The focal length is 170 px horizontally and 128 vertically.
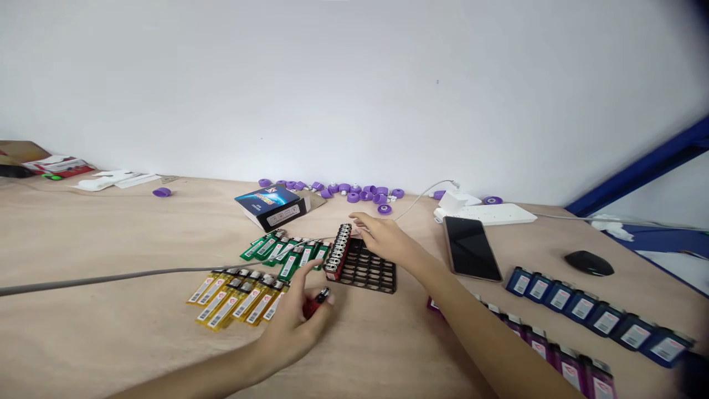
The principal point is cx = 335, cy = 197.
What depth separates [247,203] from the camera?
0.414m

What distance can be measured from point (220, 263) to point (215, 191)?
389mm

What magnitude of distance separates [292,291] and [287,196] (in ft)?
0.904

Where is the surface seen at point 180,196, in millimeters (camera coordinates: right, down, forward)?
(-534, -5, 589)

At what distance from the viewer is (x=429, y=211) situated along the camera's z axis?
0.480m

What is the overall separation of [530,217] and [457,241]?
757 millimetres

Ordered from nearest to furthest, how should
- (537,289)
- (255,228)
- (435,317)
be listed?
(435,317)
(537,289)
(255,228)

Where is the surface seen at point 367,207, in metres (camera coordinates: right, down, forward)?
(0.094, 0.037, 0.500)

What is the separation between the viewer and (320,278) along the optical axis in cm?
31.6

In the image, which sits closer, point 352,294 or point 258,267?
point 352,294

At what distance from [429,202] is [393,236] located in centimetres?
32.9

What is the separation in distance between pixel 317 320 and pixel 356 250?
18.0 centimetres

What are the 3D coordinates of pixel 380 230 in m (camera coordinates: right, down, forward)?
(0.071, 0.068, 0.270)

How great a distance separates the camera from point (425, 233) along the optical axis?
1.398 ft

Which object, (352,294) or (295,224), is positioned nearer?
(352,294)

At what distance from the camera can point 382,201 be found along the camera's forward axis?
49.6 cm

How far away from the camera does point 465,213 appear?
442 millimetres

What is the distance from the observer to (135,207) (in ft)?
1.753

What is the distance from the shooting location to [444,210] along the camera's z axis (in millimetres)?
452

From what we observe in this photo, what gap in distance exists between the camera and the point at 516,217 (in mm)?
428

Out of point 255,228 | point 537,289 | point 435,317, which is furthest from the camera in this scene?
point 255,228

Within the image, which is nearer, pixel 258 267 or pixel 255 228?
pixel 258 267

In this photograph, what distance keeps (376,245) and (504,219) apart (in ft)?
1.260
